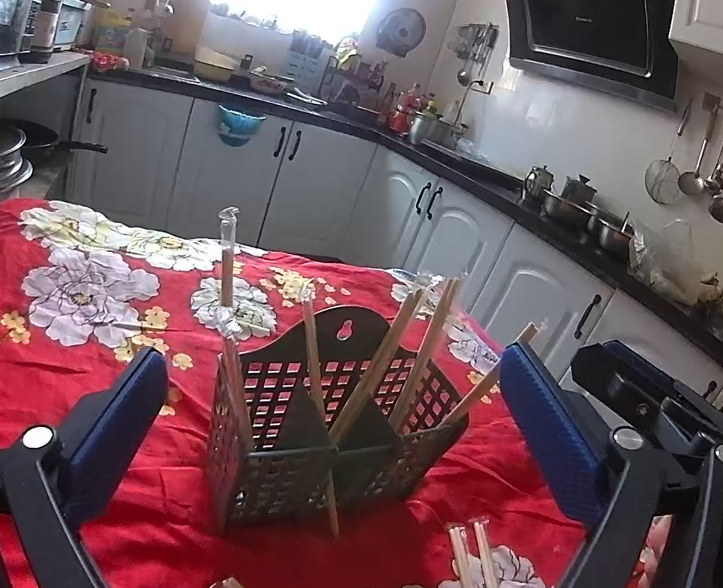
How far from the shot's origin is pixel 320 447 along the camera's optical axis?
0.242 m

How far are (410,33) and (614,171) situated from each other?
139.7 centimetres

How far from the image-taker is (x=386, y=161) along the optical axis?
1.718 m

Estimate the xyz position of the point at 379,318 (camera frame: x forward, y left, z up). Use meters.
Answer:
(0.304, -0.013, -0.018)

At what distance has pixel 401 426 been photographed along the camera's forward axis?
35.3 cm

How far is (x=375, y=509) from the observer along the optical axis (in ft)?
1.070

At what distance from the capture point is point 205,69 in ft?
4.970

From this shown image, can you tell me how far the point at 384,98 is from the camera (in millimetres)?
2087

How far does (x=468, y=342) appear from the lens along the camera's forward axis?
652 millimetres

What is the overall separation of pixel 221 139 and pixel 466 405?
56.87 inches

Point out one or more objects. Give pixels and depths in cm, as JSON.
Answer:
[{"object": "black lattice utensil basket", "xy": [328, 438], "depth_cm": 25.3}, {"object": "red floral tablecloth", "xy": [12, 364], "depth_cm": 27.5}]

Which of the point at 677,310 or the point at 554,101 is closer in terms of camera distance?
the point at 677,310

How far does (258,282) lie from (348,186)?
1.343 m

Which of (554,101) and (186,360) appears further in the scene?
(554,101)

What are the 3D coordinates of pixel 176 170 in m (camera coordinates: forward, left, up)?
(1.416, 0.701, 0.461)

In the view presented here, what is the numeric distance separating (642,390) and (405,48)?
94.23 inches

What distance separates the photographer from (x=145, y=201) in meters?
1.428

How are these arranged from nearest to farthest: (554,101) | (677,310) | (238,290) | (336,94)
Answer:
(238,290)
(677,310)
(554,101)
(336,94)
